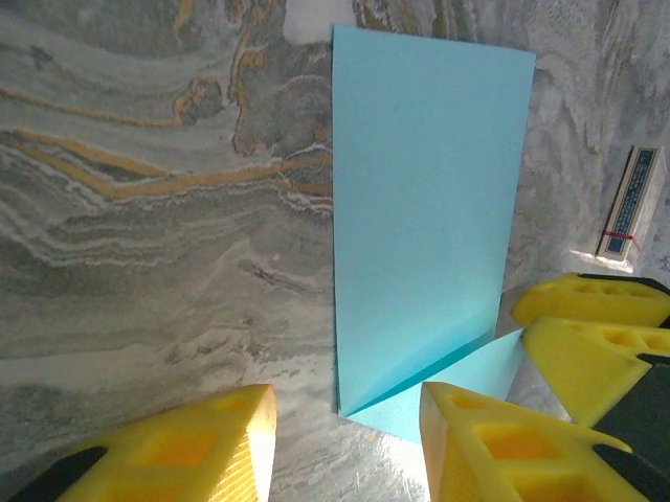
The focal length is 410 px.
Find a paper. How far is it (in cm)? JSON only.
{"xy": [429, 112], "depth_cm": 11.5}
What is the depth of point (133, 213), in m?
0.07
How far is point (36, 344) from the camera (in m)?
0.06
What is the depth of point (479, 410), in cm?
7.5
